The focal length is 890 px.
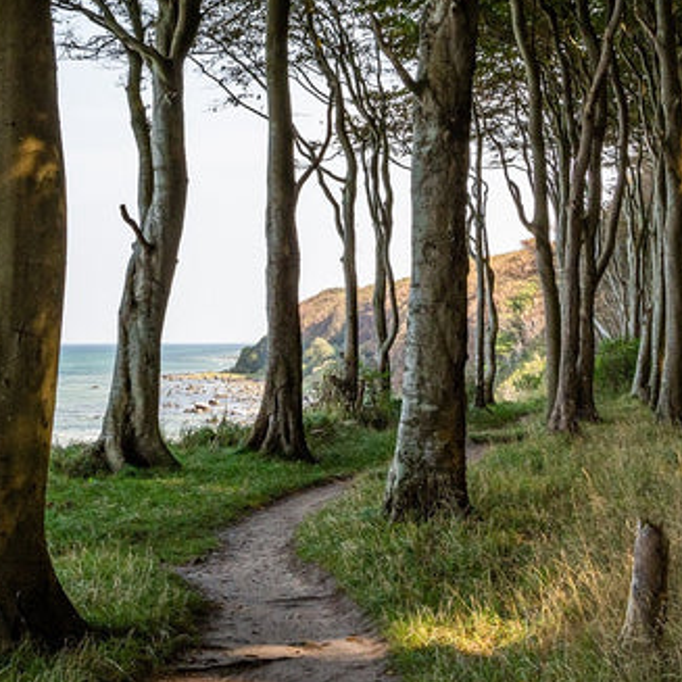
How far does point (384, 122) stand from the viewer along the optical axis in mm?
24816

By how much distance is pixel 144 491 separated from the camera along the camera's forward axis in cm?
1130

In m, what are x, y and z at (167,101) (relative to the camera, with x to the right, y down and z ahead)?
(-2.58, -3.57, 12.80)

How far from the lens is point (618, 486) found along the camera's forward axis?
355 inches

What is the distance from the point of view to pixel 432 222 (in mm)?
8600

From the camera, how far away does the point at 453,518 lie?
821cm

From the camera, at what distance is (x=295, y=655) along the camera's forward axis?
6030mm

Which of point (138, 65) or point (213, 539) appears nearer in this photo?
point (213, 539)

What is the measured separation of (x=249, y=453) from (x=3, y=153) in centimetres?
960

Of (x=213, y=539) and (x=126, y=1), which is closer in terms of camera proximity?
(x=213, y=539)

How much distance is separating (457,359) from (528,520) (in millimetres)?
1593

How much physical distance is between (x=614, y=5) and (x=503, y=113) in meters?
12.6

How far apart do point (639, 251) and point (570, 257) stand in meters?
11.7

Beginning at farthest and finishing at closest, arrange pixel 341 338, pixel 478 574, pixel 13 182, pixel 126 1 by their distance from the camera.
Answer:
pixel 341 338 → pixel 126 1 → pixel 478 574 → pixel 13 182

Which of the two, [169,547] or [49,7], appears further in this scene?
[169,547]

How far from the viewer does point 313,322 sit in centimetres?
7969

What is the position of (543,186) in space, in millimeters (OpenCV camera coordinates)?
(3747, -2910, 16672)

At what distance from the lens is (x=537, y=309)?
61508mm

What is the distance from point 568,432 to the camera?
1476 cm

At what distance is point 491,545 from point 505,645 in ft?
7.16

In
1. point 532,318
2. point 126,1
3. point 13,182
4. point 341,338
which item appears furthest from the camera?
point 341,338

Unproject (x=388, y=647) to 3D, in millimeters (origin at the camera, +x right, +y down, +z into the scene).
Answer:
(295, 1969, 5904)

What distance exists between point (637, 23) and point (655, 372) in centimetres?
794
